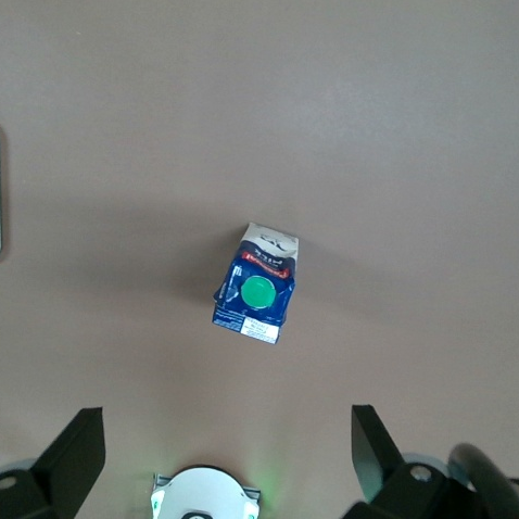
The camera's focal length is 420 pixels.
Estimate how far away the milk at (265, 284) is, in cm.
43.3
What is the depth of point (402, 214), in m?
0.60
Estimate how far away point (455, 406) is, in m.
0.67
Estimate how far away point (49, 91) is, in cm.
58.6
